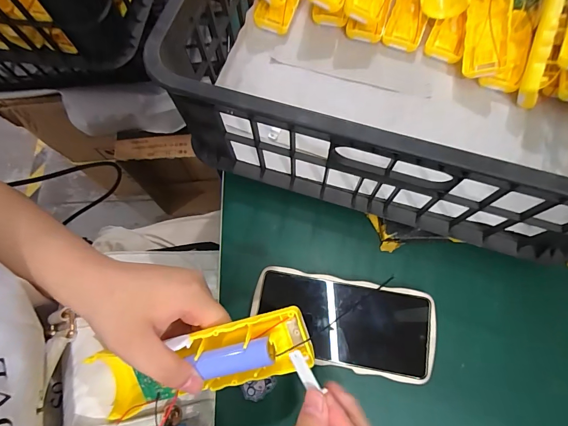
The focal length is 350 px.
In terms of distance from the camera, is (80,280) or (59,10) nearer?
(80,280)

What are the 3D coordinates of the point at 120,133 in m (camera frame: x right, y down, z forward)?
(-0.363, -0.177, 0.787)

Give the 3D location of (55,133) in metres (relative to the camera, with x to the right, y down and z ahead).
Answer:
(-0.508, -0.178, 0.787)

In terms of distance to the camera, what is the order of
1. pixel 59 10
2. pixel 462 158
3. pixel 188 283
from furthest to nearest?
pixel 59 10, pixel 188 283, pixel 462 158

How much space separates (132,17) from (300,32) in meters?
0.233

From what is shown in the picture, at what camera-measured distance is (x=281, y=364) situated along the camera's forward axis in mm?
244

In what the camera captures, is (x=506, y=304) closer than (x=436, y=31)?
Yes

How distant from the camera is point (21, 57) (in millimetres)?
474

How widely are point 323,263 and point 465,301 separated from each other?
14.2 cm

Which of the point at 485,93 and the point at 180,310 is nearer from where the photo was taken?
the point at 180,310

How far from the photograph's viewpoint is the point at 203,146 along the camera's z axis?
36.7cm

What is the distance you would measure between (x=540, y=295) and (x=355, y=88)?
0.285 m

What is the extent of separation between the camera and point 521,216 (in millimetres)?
284

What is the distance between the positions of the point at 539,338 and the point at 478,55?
288 mm

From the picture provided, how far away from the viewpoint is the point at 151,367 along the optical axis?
222mm

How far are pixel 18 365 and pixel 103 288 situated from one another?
0.063m

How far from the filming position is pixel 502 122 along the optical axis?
379 millimetres

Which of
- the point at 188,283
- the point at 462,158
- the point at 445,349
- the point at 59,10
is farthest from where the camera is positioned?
the point at 59,10

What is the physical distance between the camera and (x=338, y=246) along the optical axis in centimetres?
36.5

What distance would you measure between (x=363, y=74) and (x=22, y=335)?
39.3cm

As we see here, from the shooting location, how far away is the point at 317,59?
0.415 metres

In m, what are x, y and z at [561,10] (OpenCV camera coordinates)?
(0.278, -0.204, 0.355)

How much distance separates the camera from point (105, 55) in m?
0.451
